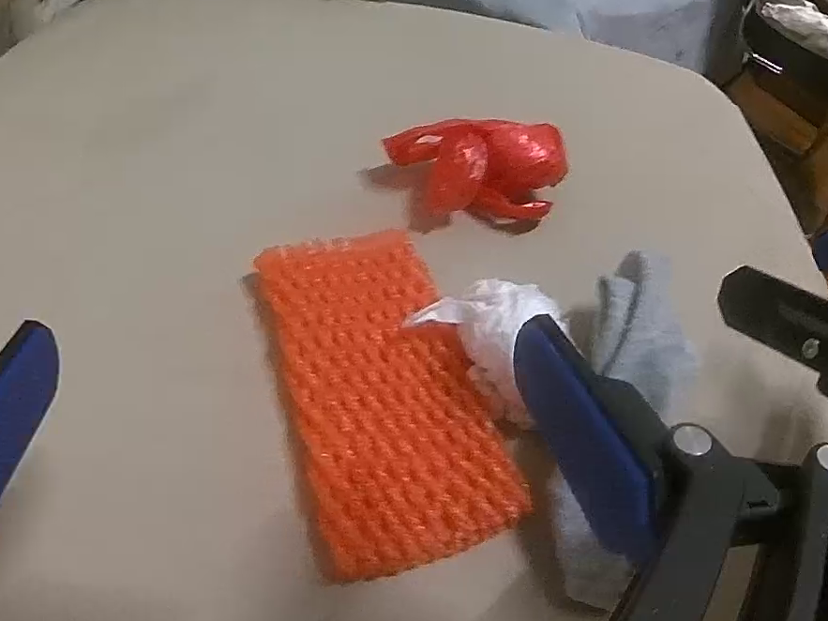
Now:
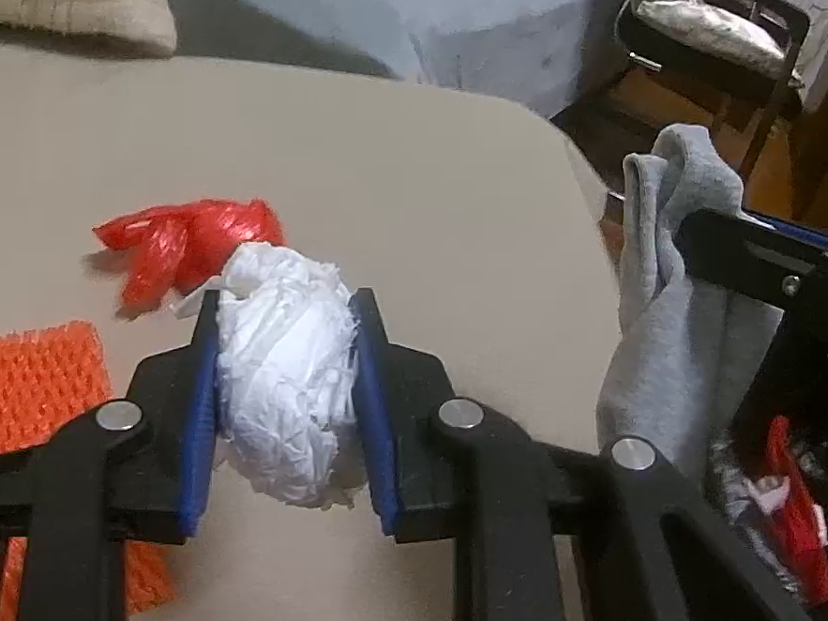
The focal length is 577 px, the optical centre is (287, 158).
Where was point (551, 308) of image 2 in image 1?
[765, 250]
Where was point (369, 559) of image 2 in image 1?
hidden
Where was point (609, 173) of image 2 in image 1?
hidden
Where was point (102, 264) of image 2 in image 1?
[381, 178]
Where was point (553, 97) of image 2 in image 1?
hidden
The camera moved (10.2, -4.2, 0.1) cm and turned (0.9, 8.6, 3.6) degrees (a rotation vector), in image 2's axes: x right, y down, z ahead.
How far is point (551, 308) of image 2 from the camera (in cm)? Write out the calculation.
Match in image 1: (765, 250)
Lens distortion: too large to triangulate
Depth ≈ 29.5 cm
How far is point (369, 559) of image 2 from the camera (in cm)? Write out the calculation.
Match in image 1: hidden, so can't triangulate
Depth ≈ 18.0 cm
